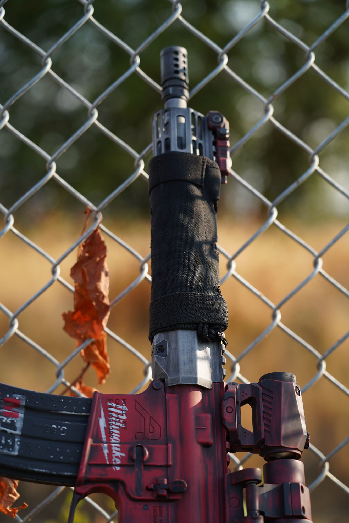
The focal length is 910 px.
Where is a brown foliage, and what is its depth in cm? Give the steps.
Position in the image: (90, 305)
Endpoints: (88, 209), (90, 393)
Apparent span = sqrt((90 - 88)^2 + (393 - 209)^2) = 184 px
Real span: about 15.1 cm
Depth = focal length * real span / apparent span = 910 * 15.1 / 184 = 74.7 cm
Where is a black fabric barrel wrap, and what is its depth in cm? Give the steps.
Position in the image: (185, 245)
Endpoints: (180, 153), (189, 329)
Apparent span = sqrt((189 - 180)^2 + (329 - 153)^2) = 176 px
Real span: about 12.8 cm
Depth = focal length * real span / apparent span = 910 * 12.8 / 176 = 66.2 cm
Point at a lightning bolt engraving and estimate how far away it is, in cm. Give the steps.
Position in the image: (103, 432)
Endpoints: (100, 399), (107, 462)
Apparent span = sqrt((107 - 100)^2 + (462 - 399)^2) = 63 px
Real span: about 4.3 cm
Depth = focal length * real span / apparent span = 910 * 4.3 / 63 = 62.1 cm
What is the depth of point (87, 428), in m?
0.612
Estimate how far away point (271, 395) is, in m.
0.621
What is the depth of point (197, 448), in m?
0.611
